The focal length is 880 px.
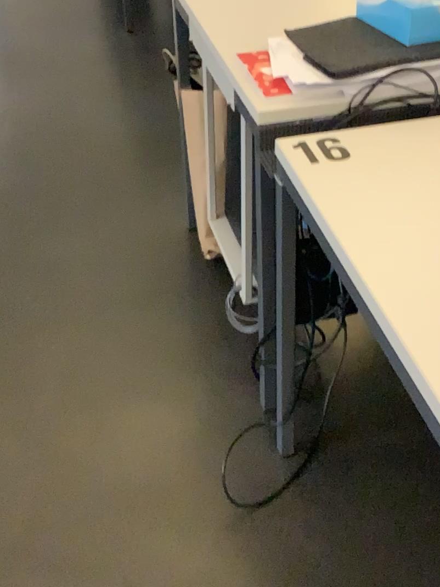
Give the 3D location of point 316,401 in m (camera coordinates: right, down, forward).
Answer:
(0.21, 0.24, 1.96)

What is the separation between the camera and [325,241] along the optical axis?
47.8 inches

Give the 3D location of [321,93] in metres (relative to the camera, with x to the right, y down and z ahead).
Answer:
(0.18, -0.35, 1.52)

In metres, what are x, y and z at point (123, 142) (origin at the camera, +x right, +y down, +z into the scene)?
(-0.33, -0.52, 3.00)

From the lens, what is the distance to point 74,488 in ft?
5.98

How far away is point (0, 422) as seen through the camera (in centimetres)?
197

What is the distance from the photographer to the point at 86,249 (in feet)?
8.21

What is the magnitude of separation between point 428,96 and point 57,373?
1081 mm

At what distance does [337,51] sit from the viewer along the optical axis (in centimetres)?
158

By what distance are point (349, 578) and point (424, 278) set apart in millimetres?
737

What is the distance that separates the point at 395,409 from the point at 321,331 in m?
0.24

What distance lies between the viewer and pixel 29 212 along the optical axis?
267 cm

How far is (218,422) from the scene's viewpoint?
1954 millimetres

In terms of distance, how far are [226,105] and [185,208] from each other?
3.16 feet

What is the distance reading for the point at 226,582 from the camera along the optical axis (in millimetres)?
1630

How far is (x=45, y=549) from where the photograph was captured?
171cm
